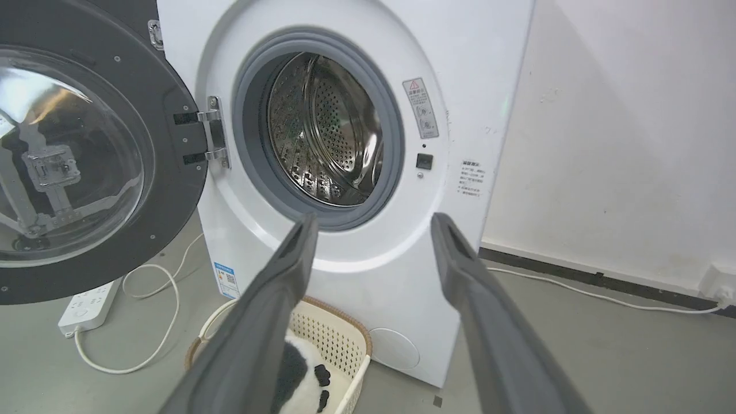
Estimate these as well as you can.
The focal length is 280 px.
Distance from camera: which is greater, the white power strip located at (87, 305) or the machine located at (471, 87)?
That would be the white power strip.
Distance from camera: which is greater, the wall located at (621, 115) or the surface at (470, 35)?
That would be the wall located at (621, 115).
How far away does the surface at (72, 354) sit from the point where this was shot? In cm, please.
The surface at (72, 354) sits about 61.7 cm away.
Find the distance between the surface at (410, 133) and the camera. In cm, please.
I'd estimate 39.9 cm.
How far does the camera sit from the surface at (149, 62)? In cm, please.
Roughly 42.6 cm.
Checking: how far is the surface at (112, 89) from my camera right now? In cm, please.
It's roughly 40.8 cm from the lens.
